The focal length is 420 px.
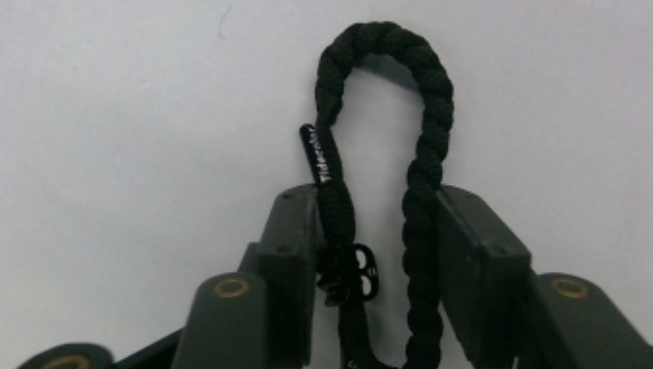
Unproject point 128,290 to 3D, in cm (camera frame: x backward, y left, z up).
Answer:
(-11.6, 5.4, -2.9)

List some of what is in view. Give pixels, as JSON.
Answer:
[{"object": "black braided bracelet", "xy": [429, 141]}]

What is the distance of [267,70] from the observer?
116mm

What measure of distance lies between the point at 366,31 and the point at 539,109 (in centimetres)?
5.3

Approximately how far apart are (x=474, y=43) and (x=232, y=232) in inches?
3.32

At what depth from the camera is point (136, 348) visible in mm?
115

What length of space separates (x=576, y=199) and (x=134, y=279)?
124 millimetres

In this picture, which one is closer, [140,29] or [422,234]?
[422,234]

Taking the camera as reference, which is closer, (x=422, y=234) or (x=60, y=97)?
(x=422, y=234)

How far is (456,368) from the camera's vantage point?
115mm

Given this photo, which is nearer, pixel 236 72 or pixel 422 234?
pixel 422 234

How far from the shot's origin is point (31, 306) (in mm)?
117

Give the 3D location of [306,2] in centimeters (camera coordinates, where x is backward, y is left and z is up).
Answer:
(-11.6, 0.5, 5.0)

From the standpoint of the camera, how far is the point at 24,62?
0.118m

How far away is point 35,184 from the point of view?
0.117 meters

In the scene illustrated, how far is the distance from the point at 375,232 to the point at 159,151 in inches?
2.47

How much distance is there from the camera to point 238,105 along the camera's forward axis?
4.56 inches

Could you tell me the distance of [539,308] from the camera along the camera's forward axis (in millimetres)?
64
